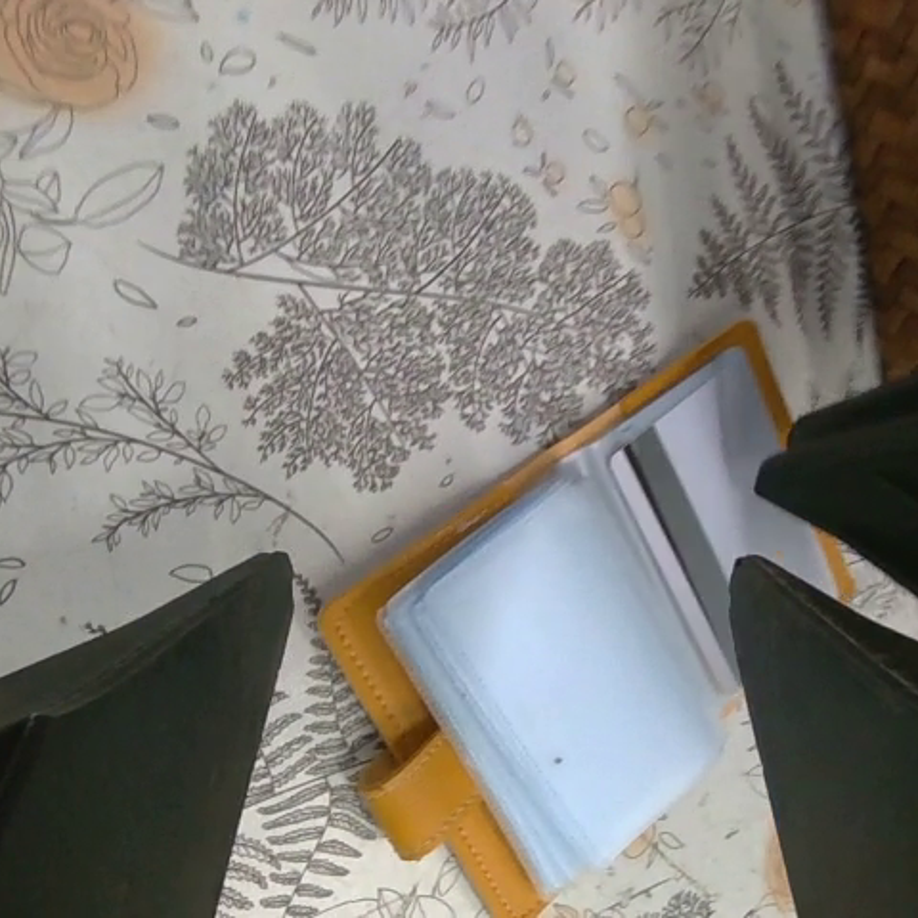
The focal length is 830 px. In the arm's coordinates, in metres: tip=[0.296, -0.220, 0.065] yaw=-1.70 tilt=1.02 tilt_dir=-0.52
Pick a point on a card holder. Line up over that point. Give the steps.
Card holder: at (467, 655)
Spot straight below the gripper: (392, 552)
Offset right in the image ~ 0.015 m
Offset up in the image ~ -0.024 m
Image right, in the arm's axes = (cos(yaw), sin(yaw)) = (cos(-1.70), sin(-1.70)) = (-0.129, -0.992)
Image up, in the arm's axes = (-sin(yaw), cos(yaw)) = (0.992, -0.129)
Move = offset right * image right + offset up * image up = 0.015 * (-0.129, -0.992) + (-0.024) * (0.992, -0.129) = (-0.026, -0.012) m
New position = tip + move = (0.296, -0.220) + (-0.026, -0.012) = (0.270, -0.232) m
Distance to move = sqrt((-0.026)**2 + (-0.012)**2) = 0.029 m
Lined up already (within 0.02 m)? 0.029 >= 0.02, so no
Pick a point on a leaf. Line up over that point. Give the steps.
Leaf: at (123, 192)
Spot straight below the gripper: (392, 552)
Offset right in the image ~ -0.059 m
Offset up in the image ~ 0.075 m
Image right, in the arm's axes = (cos(yaw), sin(yaw)) = (cos(-1.70), sin(-1.70)) = (-0.129, -0.992)
Image up, in the arm's axes = (-sin(yaw), cos(yaw)) = (0.992, -0.129)
Move = offset right * image right + offset up * image up = -0.059 * (-0.129, -0.992) + 0.075 * (0.992, -0.129) = (0.082, 0.049) m
New position = tip + move = (0.296, -0.220) + (0.082, 0.049) = (0.378, -0.171) m
Distance to move = sqrt(0.082**2 + 0.049**2) = 0.096 m
Lined up already (within 0.02 m)? 0.096 >= 0.02, so no
